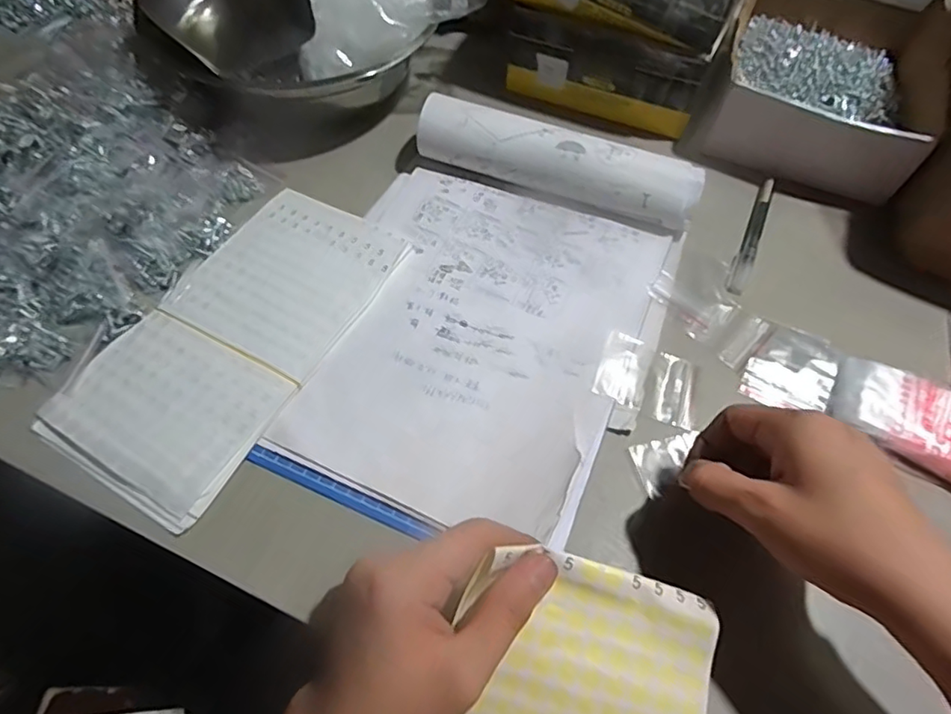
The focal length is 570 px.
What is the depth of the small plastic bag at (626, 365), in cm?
37.7
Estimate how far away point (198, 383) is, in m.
0.38
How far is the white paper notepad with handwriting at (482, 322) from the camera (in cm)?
38.0
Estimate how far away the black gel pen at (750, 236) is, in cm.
44.9
